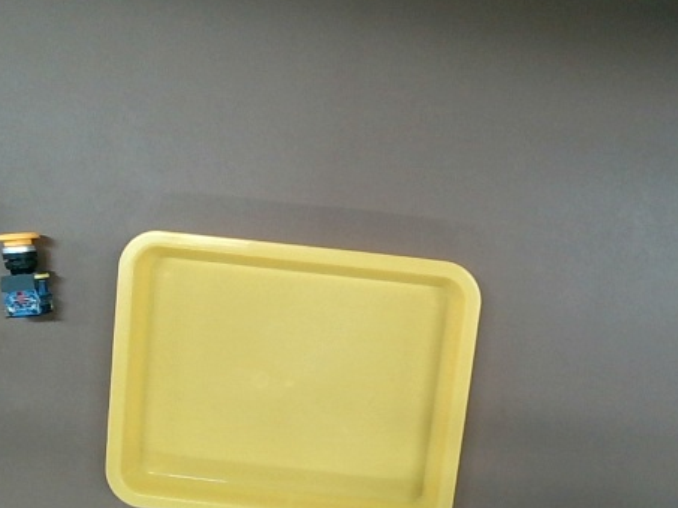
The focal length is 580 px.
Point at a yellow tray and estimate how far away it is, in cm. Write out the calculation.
Pixel: (294, 291)
Edges: (113, 366), (467, 404)
Size in pixels = √((467 - 113)² + (404 - 366)²) = 356 px
Real size ≈ 33.2 cm
Depth = focal length × real size / size in pixels = 580 × 33.2 / 356 = 54.1 cm
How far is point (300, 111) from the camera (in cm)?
53.6
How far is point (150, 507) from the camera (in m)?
0.556
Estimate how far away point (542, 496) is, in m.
0.572
